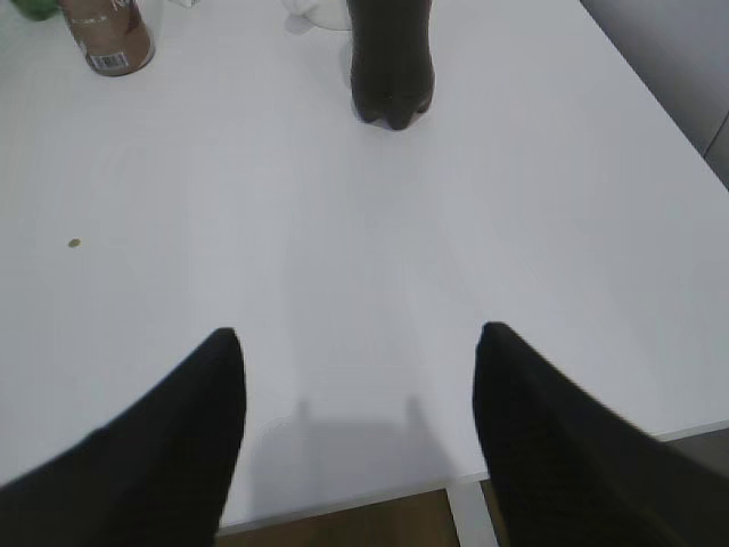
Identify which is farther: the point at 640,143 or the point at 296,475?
the point at 640,143

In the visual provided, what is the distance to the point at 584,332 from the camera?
0.293 m

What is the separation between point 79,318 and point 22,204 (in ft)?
0.363

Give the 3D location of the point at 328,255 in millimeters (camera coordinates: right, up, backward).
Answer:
(-23, -2, -333)

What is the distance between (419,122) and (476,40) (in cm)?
10.1

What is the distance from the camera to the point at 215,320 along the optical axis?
314 mm

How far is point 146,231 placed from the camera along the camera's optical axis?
1.165ft

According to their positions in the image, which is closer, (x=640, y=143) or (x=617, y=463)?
(x=617, y=463)

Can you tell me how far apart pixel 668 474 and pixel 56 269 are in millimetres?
356

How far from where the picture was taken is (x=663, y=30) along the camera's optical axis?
0.412 meters

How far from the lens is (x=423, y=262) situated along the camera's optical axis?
325 mm

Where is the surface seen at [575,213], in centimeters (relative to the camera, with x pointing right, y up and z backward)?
(12.5, 2.3, -33.6)

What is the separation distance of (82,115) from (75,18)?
0.225 ft

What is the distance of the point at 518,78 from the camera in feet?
1.342

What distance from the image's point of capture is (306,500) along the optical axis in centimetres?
25.7

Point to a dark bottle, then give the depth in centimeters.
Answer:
(390, 58), 34.2 centimeters

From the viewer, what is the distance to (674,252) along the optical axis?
1.035 feet

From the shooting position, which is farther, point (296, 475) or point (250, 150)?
point (250, 150)
